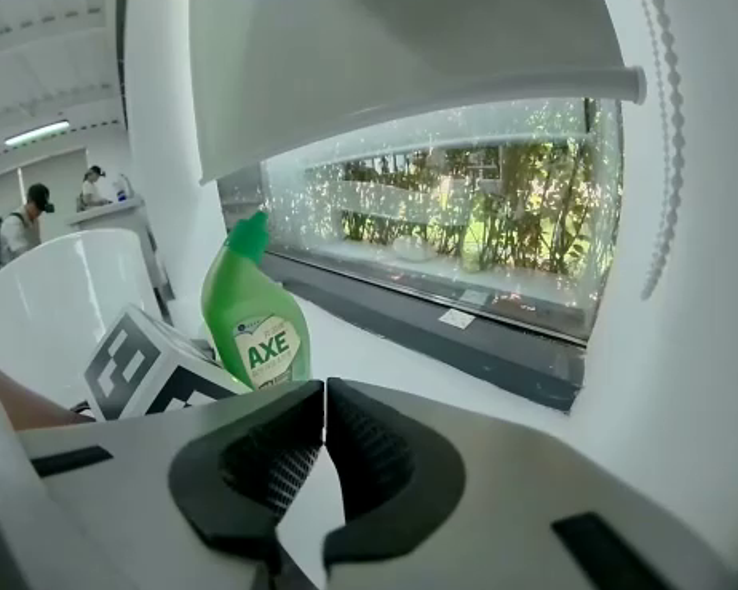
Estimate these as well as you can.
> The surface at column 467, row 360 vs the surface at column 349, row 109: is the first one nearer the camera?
no
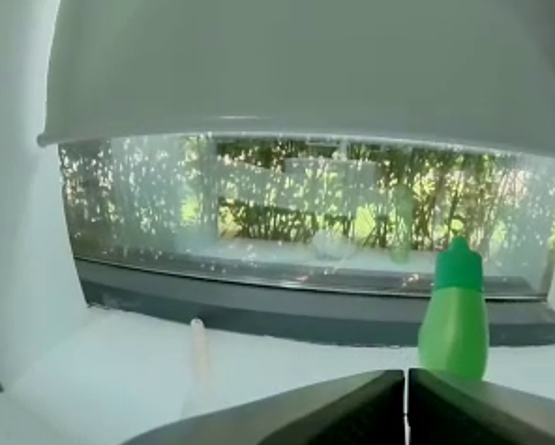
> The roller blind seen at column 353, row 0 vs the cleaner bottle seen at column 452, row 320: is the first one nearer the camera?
no
